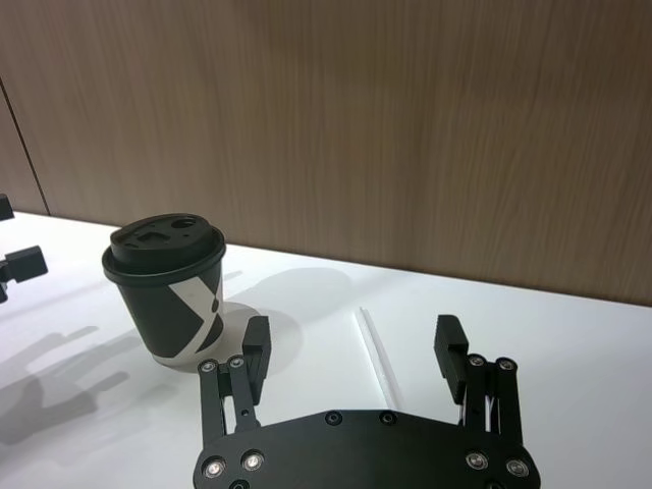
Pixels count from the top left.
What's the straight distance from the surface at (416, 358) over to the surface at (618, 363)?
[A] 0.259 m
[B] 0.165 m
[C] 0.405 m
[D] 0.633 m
B
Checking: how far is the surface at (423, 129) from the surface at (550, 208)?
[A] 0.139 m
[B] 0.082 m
A
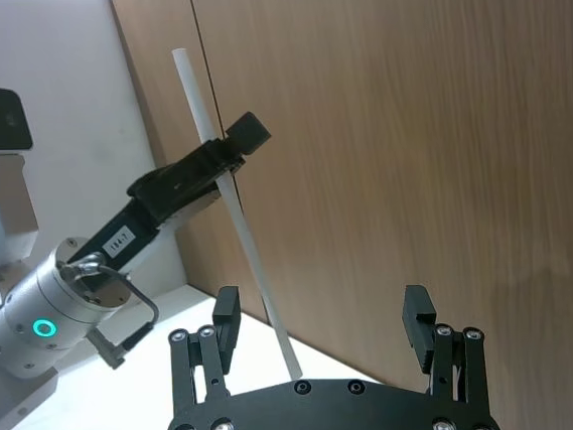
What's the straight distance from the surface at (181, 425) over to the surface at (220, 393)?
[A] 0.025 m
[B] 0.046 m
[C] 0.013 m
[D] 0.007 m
A
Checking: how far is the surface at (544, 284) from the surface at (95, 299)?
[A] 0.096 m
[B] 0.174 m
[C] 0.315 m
C
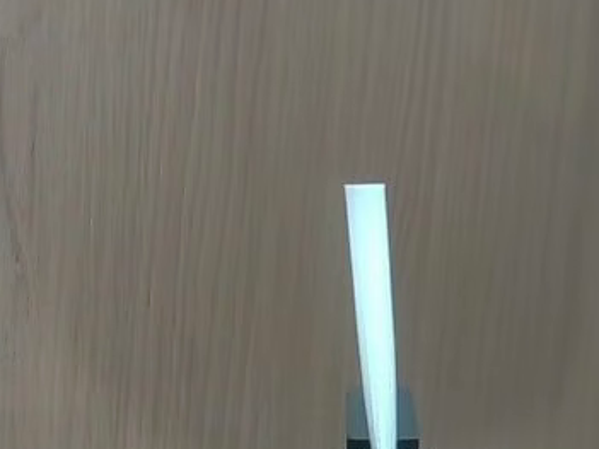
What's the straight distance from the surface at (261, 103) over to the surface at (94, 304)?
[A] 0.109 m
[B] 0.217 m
A
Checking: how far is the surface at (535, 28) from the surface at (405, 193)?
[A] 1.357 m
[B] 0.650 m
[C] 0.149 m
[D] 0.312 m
C
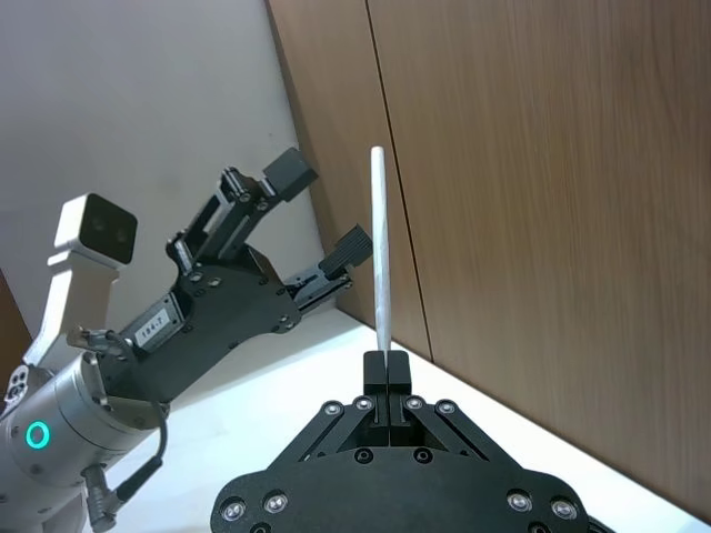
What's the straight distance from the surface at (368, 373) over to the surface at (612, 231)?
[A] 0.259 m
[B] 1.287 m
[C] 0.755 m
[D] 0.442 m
A
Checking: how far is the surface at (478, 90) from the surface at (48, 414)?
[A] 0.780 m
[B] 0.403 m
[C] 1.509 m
B
